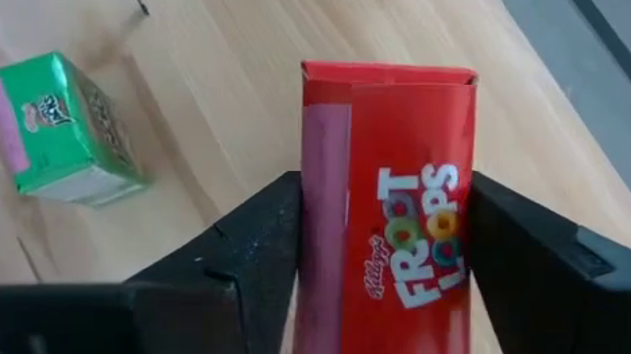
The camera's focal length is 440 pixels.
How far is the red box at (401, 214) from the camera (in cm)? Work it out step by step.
True size ≈ 3.5 cm
Edge pixels: (302, 213), (466, 216)
Apparent size = √((466 - 302)² + (216 - 213)²) = 164 px
Depth = focal length · true size / apparent size = 440 · 3.5 / 164 = 9.4 cm
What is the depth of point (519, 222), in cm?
7.8
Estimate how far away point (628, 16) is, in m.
1.593
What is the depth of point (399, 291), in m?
0.091
